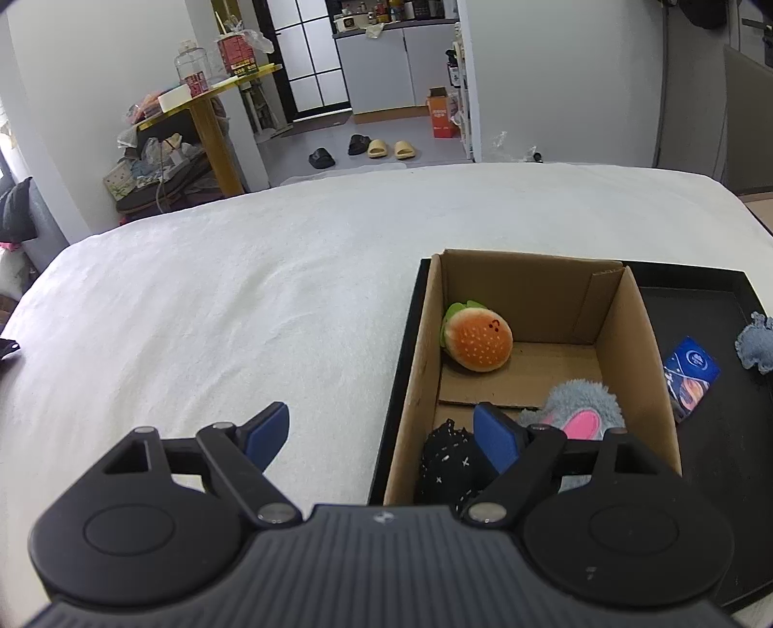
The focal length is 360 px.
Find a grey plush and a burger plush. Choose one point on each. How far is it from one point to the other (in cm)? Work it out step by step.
Grey plush: pixel (585, 401), depth ≈ 16.5 cm
Burger plush: pixel (478, 338), depth ≈ 27.4 cm
Gap in the image plane ≈ 4.4 cm
Depth gap = 27.4 - 16.5 = 10.9 cm
Total distance = sqrt(gap in the image plane^2 + depth gap^2) = sqrt(4.4^2 + 10.9^2) = 11.8 cm
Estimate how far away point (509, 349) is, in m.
0.280
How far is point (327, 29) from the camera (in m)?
2.253
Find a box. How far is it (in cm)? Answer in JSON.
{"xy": [623, 333], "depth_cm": 22.6}
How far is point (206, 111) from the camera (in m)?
0.907
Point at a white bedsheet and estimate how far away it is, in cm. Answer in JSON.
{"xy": [217, 289], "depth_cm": 49.1}
